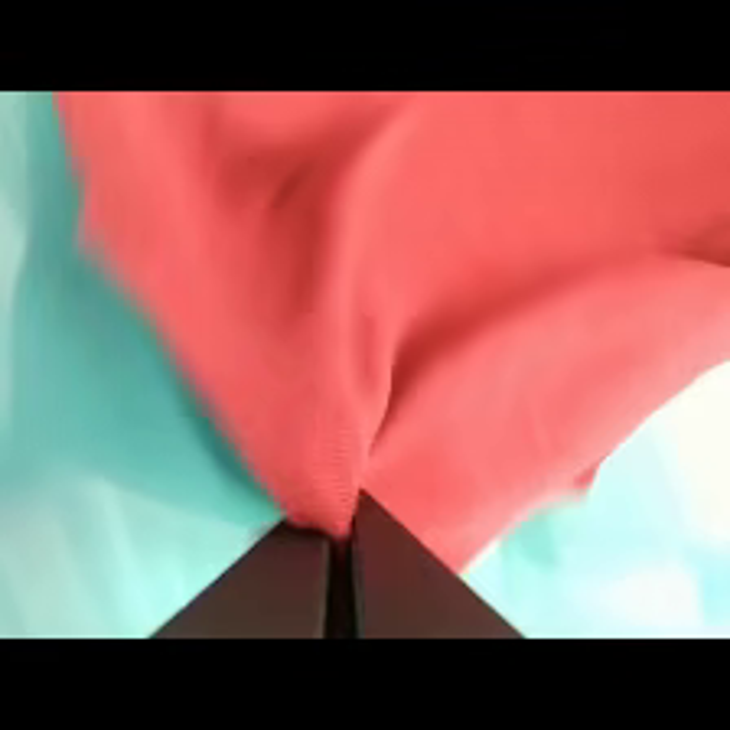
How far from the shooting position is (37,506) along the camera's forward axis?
0.984 feet

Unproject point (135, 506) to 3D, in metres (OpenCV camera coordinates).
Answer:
(-0.084, 0.053, 0.320)

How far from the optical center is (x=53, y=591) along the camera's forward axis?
0.31 metres

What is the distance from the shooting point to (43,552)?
11.94 inches

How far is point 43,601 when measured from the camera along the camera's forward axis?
30.5 centimetres

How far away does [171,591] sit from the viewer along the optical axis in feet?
1.08

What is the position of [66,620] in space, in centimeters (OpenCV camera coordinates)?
(-10.8, 9.6, 30.9)

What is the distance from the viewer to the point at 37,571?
30.3 centimetres

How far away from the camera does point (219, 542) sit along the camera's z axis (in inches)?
13.36

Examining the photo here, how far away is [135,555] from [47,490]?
0.05m

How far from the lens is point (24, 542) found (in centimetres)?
29.9

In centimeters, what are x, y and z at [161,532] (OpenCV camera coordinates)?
(-7.5, 6.5, 32.7)

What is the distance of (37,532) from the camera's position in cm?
30.1
